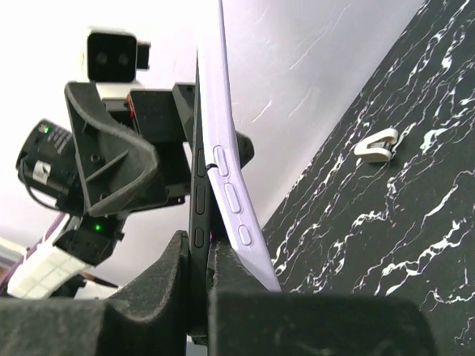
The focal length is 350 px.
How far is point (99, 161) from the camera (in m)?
0.246
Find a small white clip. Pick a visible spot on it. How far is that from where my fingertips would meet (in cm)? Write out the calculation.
Where the fingertips would meet: at (201, 239), depth ≈ 14.9 cm
Small white clip: at (372, 149), depth ≈ 54.4 cm
Ahead = object depth - fingertip depth = 54.4 - 14.9 = 39.5 cm
Right of the fingertips ≈ 24.6 cm
Down from the fingertips ≈ -9.3 cm
Total distance = sqrt(ahead^2 + right^2 + down^2) = sqrt(39.5^2 + 24.6^2 + (-9.3)^2) = 47.5 cm
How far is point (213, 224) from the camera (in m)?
0.132
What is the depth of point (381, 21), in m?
0.689
